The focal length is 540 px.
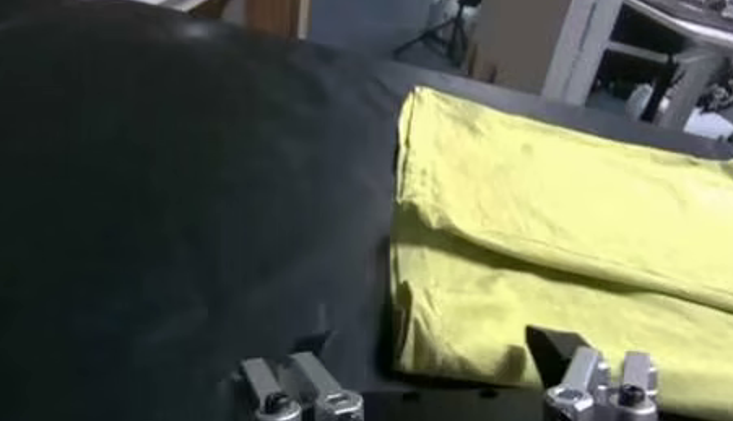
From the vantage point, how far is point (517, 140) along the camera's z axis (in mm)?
439

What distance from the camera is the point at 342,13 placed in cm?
386.5

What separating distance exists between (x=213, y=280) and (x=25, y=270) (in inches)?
2.94

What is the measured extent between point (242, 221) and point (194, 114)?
0.419 feet

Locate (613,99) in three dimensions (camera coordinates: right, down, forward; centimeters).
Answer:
(167.7, -75.0, 348.0)

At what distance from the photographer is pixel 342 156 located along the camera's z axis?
36.9 cm

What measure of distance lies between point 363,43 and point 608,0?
2.499 m

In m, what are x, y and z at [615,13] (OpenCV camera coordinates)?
(0.525, -0.415, 1.081)

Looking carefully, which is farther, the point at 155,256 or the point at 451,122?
the point at 451,122

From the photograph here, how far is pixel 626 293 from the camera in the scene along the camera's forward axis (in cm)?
28.5

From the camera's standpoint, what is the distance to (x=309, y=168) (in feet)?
1.145

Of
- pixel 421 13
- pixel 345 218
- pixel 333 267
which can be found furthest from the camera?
pixel 421 13

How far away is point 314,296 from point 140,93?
0.230 m

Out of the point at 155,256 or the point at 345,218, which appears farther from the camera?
the point at 345,218

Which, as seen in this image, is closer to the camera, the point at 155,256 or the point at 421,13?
the point at 155,256

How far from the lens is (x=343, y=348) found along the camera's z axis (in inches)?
8.95

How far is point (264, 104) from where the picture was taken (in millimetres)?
415

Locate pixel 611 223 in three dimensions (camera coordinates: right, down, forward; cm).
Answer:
(16.9, 0.9, 35.3)

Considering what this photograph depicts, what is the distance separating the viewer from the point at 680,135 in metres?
0.549

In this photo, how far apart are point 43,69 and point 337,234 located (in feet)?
0.854

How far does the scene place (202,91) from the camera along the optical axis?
1.356 ft

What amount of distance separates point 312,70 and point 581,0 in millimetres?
810

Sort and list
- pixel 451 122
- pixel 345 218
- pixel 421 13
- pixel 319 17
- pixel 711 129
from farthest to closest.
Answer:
pixel 421 13
pixel 319 17
pixel 711 129
pixel 451 122
pixel 345 218
